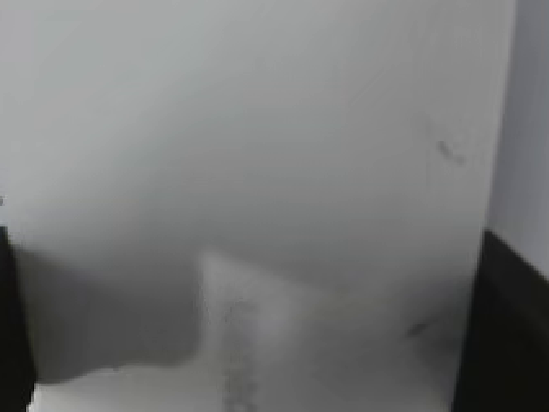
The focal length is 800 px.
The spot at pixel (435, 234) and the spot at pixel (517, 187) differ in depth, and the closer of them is the spot at pixel (435, 234).
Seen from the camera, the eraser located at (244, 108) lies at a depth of 0.093 meters.
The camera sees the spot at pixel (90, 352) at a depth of 0.112 meters.
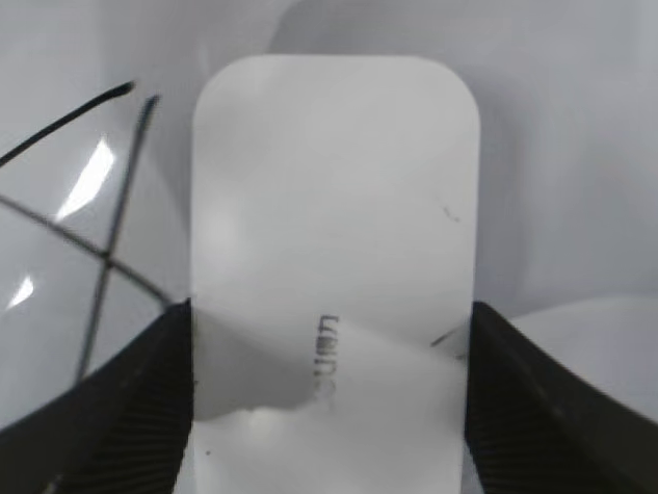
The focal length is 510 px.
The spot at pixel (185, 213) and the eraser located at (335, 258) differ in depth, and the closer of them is the eraser located at (335, 258).
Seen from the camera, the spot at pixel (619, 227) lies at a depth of 0.121 meters.
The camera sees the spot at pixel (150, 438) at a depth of 0.088 meters.
